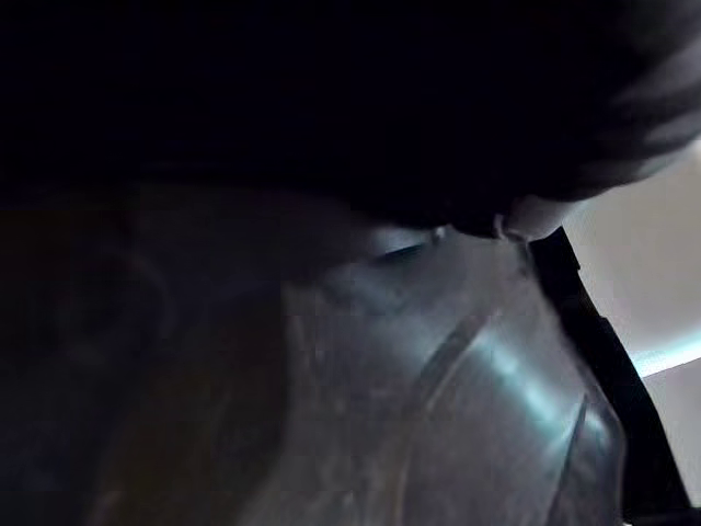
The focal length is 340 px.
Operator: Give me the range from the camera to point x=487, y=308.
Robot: 111 mm
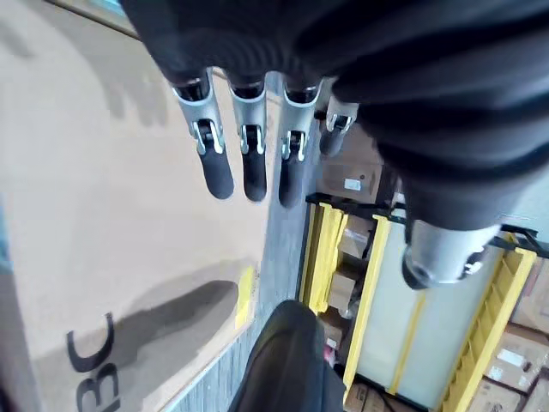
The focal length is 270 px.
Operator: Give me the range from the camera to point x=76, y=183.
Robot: 204 mm
